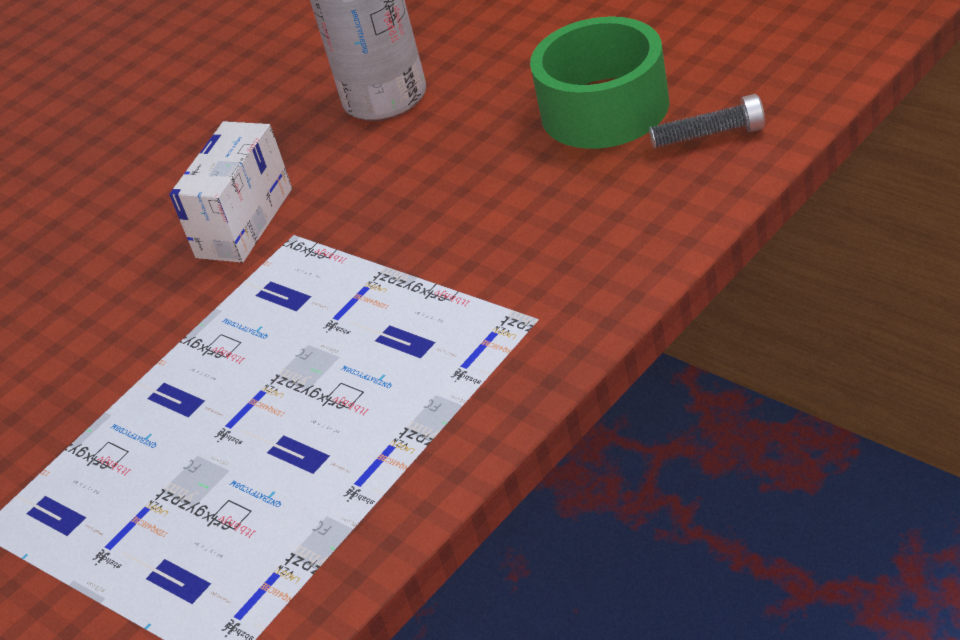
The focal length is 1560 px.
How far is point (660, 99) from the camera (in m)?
1.094
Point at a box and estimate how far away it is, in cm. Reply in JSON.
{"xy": [231, 191], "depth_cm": 105.4}
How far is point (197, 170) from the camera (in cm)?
106.6
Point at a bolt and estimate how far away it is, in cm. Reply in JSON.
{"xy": [712, 122], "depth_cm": 106.4}
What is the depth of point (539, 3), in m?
1.252
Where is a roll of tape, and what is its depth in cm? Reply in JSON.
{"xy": [595, 61], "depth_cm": 114.5}
